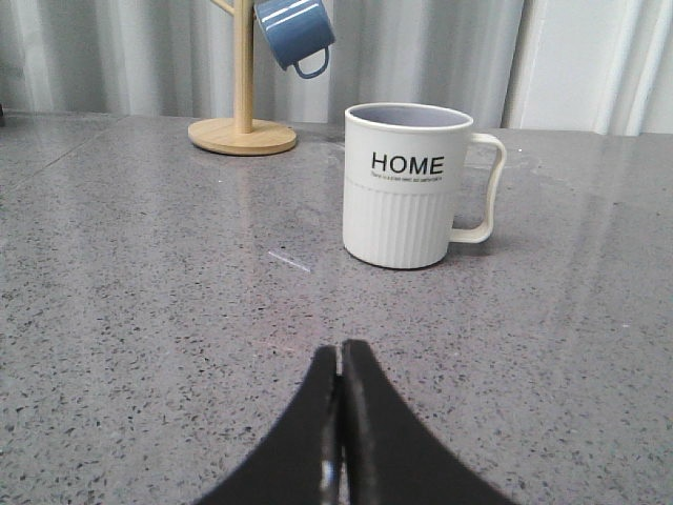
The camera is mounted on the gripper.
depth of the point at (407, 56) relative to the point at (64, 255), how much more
The point at (407, 56) sits 0.424 m further back.
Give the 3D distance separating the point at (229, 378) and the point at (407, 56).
Estimated: 0.644 m.
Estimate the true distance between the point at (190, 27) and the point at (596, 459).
They're about 0.728 m apart.
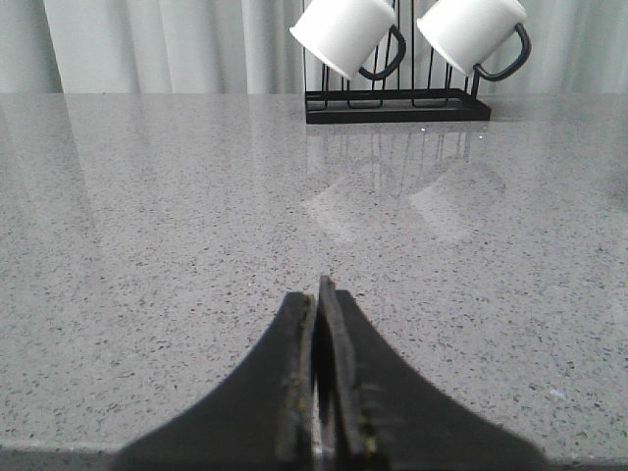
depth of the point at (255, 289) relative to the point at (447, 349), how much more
The point at (255, 289) sits 0.046 m further back.
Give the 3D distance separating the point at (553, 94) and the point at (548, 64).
Estimated: 0.057 m.
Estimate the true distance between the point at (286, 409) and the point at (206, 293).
They're about 0.209 m apart.
